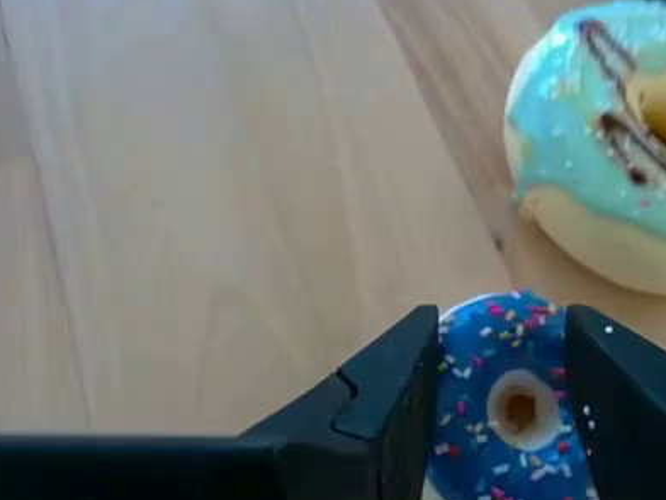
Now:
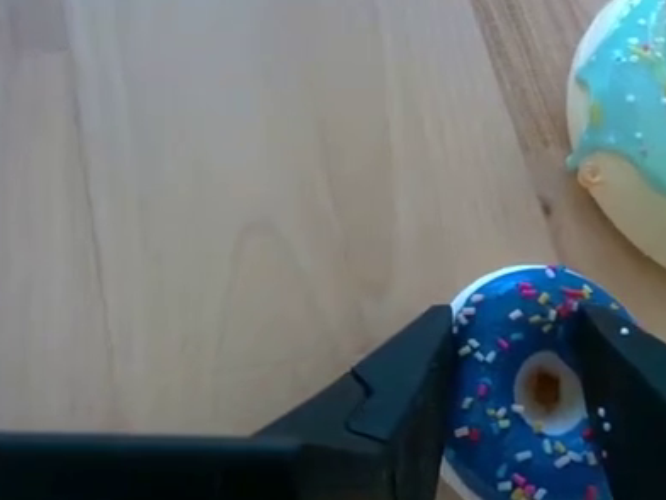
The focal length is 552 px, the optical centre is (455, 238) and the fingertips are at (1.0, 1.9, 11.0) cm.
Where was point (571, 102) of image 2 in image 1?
[508, 143]
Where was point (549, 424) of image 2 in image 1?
[524, 440]
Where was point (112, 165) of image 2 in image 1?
[83, 254]
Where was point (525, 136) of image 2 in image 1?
[471, 179]
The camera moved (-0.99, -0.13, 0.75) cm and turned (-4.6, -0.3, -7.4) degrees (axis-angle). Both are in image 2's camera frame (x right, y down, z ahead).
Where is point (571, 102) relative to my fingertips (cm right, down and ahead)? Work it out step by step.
Match in image 1: (508, 143)
Lens distortion: small
Corrected for the turn = (508, 143) rotated by (4.6, 0.3, 7.4) degrees = (527, 105)
Parallax in x = 527 − 571 = -44 px
Pixels from centre = 527 − 455 = 72 px
Depth = (focal length × move right − pixels from centre × move ahead) / parallax = (552 × (-0.99) − 72 × 0.75) / (-44) = (-546.48 − 54) / (-44) = -600.48 / (-44) = 13.6 cm
Right of the camera = (x − centre x) × depth / focal length = (571 − 455) × 13.6 / 552 = 2.9 cm
Down from the camera = (y − centre y) × depth / focal length = (102 − 238) × 13.6 / 552 = -3.4 cm
From the fingertips = (right, down, depth) − fingertips = (2.9, -3.4, 13.6) − (1.0, 1.9, 11.0) = (1.9, -5.3, 2.6) cm
Is that point where the fingertips would close? no
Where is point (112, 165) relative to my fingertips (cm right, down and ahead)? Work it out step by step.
Match in image 1: (83, 254)
Lens distortion: small
Corrected for the turn = (83, 254) rotated by (4.6, 0.3, 7.4) degrees = (89, 162)
Parallax in x = 89 − 112 = -23 px
Pixels from centre = 89 − 455 = -366 px
Depth = (focal length × move right − pixels from centre × move ahead) / parallax = (552 × (-0.99) − (-366) × 0.75) / (-23) = (-546.48 − (-274.5)) / (-23) = -271.98 / (-23) = 11.8 cm
Right of the camera = (x − centre x) × depth / focal length = (112 − 455) × 11.8 / 552 = -7.3 cm
Down from the camera = (y − centre y) × depth / focal length = (165 − 238) × 11.8 / 552 = -1.6 cm
From the fingertips = (right, down, depth) − fingertips = (-7.3, -1.6, 11.8) − (1.0, 1.9, 11.0) = (-8.3, -3.5, 0.8) cm
Is that point where the fingertips would close? no
